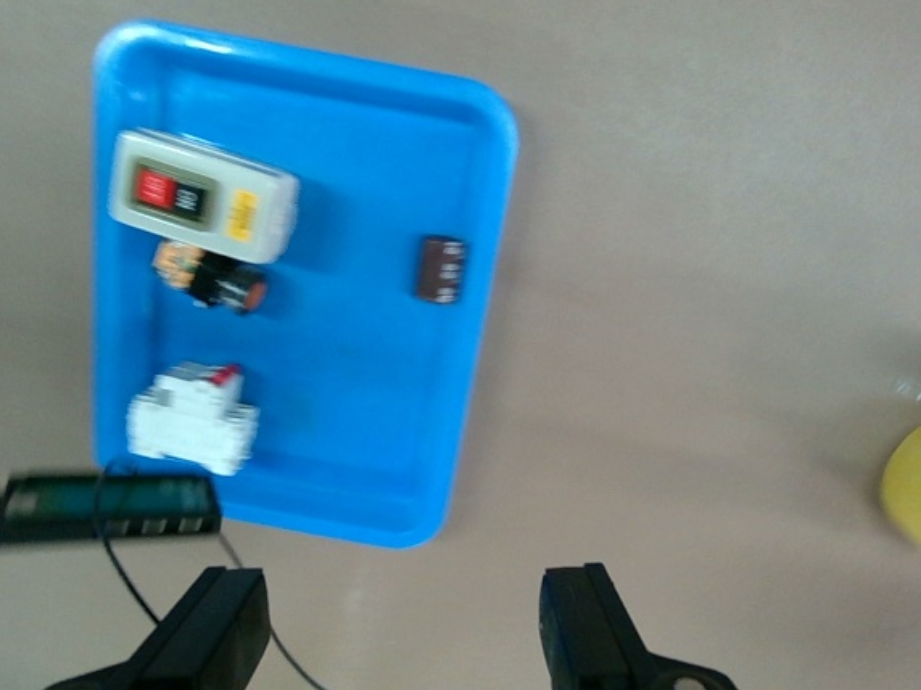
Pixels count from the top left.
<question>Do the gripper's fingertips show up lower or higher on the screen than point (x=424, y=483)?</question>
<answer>Lower.</answer>
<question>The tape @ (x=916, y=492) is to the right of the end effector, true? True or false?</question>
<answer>True.</answer>
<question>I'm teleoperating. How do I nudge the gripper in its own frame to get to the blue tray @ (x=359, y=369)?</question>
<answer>Left: 0.053 meters, up: 0.032 meters and forward: 0.301 meters.</answer>
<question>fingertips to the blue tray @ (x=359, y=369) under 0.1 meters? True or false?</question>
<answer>False.</answer>
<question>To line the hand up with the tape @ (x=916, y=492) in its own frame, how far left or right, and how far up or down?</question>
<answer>Right: 0.343 meters and down: 0.052 meters.</answer>
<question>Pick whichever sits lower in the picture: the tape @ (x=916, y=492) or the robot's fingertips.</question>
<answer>The robot's fingertips.</answer>
